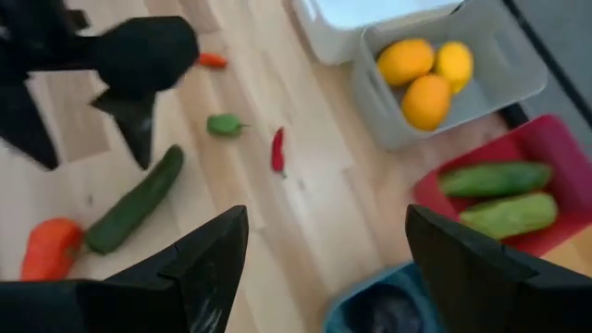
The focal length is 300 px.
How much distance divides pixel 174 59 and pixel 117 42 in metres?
0.029

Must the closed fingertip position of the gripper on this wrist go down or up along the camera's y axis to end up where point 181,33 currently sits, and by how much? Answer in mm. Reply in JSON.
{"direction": "up", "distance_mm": 98}

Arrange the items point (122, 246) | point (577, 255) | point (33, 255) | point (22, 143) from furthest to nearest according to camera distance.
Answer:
1. point (577, 255)
2. point (122, 246)
3. point (33, 255)
4. point (22, 143)

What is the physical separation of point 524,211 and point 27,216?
537 mm

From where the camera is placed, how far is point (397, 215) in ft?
1.185

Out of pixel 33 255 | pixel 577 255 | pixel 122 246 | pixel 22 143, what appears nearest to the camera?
pixel 22 143

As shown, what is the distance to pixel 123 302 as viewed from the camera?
43mm

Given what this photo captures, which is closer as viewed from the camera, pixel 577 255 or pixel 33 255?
pixel 33 255

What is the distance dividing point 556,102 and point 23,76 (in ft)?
6.530

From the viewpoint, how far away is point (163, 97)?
36.5 cm

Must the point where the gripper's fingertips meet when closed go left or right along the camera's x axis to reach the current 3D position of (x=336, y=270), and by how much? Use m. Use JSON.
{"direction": "right", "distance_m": 0.030}

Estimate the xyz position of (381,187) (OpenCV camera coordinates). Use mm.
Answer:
(100, 23, 369)

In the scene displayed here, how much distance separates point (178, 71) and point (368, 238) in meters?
0.269

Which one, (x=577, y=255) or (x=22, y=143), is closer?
(x=22, y=143)

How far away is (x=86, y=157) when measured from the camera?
0.335m

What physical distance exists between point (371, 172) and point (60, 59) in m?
0.310

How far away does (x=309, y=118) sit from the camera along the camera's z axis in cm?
38.2

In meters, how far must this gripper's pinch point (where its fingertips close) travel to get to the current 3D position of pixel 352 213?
0.254

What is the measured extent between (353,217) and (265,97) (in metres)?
0.184

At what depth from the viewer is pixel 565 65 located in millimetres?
1580

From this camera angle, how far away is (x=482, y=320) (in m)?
0.069

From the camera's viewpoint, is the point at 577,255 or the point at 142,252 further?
the point at 577,255

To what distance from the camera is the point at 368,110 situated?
371 millimetres

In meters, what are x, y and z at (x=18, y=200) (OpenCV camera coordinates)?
(-0.296, 0.033, 0.315)

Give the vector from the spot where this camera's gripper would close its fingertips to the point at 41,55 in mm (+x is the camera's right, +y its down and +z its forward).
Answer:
(-156, -82, 59)

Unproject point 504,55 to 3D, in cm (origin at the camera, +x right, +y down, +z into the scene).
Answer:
(26.1, -14.3, 38.0)

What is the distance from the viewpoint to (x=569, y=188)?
0.355 metres
